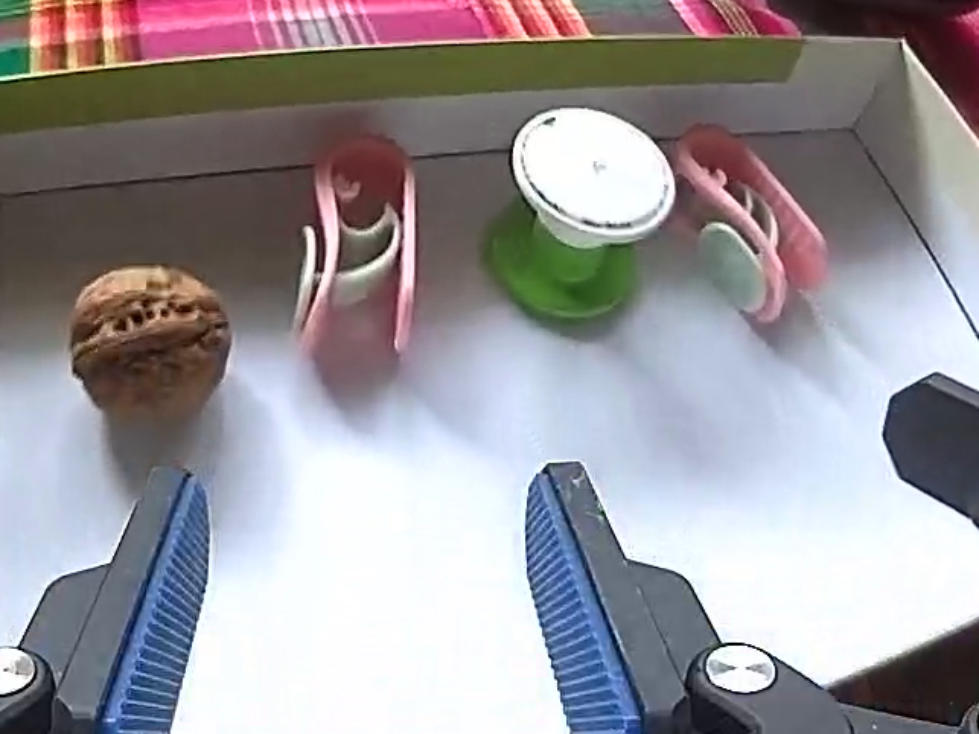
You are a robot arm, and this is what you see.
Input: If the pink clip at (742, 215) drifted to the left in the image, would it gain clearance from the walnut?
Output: no
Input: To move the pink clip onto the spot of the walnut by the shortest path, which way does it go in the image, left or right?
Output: left
